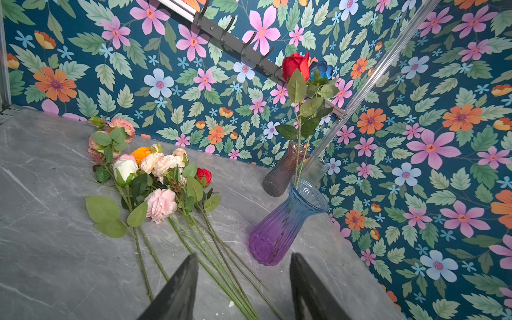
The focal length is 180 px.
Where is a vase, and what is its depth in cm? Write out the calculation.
Location: (272, 236)
Endpoints: (253, 256), (316, 189)
Size in pixels = √((316 - 253)² + (256 - 189)²) = 92 px
Real size ≈ 23.2 cm
Depth = focal length · real size / size in pixels = 180 · 23.2 / 92 = 45.4 cm
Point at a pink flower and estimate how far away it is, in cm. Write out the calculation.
Location: (431, 149)
Endpoints: (426, 129), (439, 167)
Size in pixels = √((439 - 426)² + (167 - 129)²) = 40 px
Real size ≈ 14.0 cm
Depth = focal length · real size / size in pixels = 180 · 14.0 / 40 = 63.0 cm
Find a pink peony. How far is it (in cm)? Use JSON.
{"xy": [162, 206], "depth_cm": 40.4}
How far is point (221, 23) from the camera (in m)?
0.546
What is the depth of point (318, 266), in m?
0.576
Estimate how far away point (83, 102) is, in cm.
54.6
